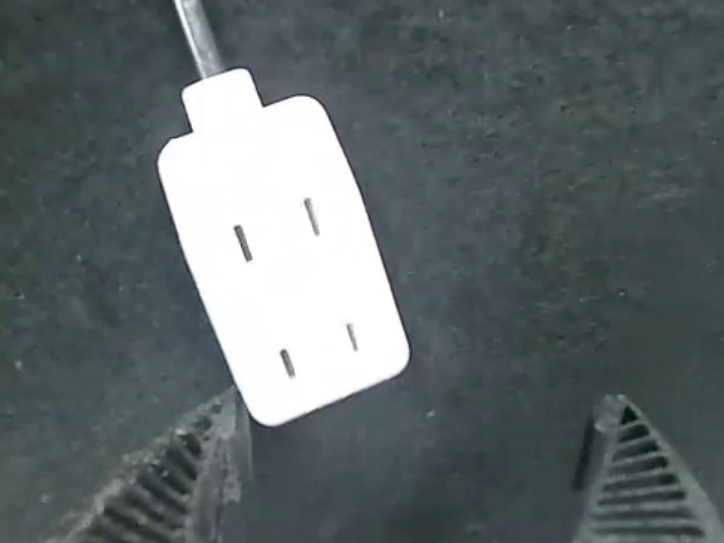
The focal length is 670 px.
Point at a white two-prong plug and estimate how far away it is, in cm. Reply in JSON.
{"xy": [266, 206], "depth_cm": 11.2}
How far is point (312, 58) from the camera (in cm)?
12.0
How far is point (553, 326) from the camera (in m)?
0.14
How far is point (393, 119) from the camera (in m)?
0.12
